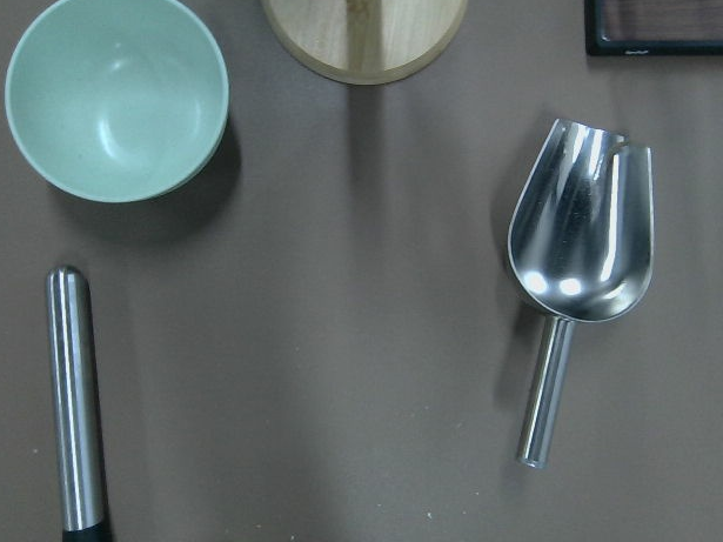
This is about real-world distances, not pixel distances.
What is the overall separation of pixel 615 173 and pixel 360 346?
218 mm

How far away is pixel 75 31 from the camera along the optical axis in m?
0.348

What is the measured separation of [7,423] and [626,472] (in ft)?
1.441

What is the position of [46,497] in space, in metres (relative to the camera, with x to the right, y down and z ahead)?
(-0.220, 0.158, 0.381)

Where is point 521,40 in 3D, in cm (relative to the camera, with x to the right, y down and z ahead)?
(11.7, -17.0, 39.7)

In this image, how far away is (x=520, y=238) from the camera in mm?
357

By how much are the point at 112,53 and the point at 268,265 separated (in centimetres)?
17.9

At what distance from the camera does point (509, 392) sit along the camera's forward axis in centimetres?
38.9

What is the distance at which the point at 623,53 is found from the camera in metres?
0.395

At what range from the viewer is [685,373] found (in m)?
0.393

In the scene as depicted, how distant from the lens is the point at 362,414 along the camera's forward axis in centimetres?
38.6

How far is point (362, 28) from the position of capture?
383 millimetres

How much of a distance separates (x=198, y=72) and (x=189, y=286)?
14.7 centimetres

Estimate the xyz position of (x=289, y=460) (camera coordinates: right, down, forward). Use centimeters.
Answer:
(-5.0, 13.3, 38.4)

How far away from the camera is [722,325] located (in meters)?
0.395

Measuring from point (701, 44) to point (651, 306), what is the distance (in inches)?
7.62

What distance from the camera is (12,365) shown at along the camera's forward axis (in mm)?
382

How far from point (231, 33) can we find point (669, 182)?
1.109 feet
